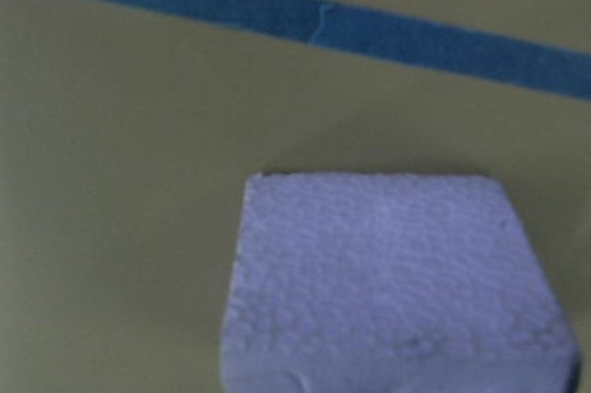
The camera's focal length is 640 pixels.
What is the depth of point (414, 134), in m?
0.148
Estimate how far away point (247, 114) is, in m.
0.147
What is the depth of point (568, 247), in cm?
16.2
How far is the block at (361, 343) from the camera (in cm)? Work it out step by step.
Actual size ≈ 5.8 cm
Edges: (222, 343), (576, 343)
Size in pixels = 576 − 222 = 354 px
Depth = focal length × actual size ÷ size in pixels = 640 × 5.8 ÷ 354 = 10.5 cm
